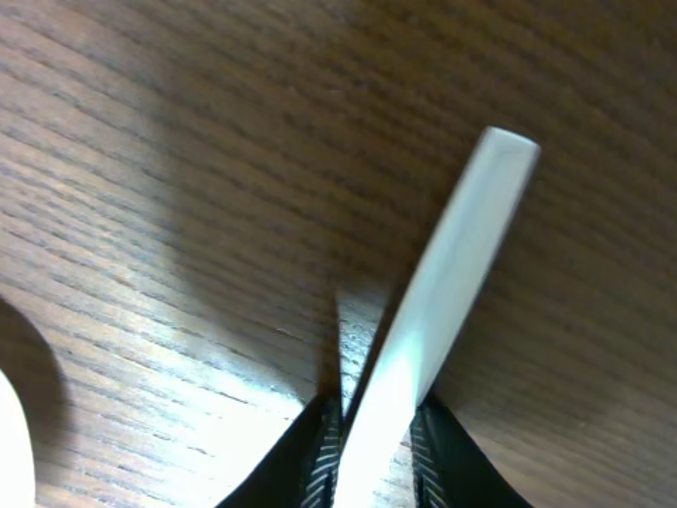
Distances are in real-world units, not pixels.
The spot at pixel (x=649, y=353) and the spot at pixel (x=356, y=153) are 3 in apart.
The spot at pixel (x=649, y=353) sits 3 in from the camera.
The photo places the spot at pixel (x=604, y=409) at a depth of 4 in.
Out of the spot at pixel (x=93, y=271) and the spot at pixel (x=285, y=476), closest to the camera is the spot at pixel (x=285, y=476).
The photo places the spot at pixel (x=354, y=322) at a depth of 3 in.
